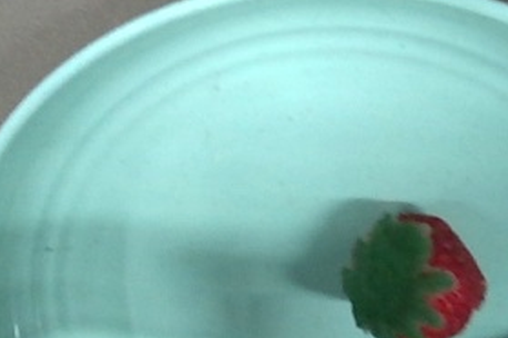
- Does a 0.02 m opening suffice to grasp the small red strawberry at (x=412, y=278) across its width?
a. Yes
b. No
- b
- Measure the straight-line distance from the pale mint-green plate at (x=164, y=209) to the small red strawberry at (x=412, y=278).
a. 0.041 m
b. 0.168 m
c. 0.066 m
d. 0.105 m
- c
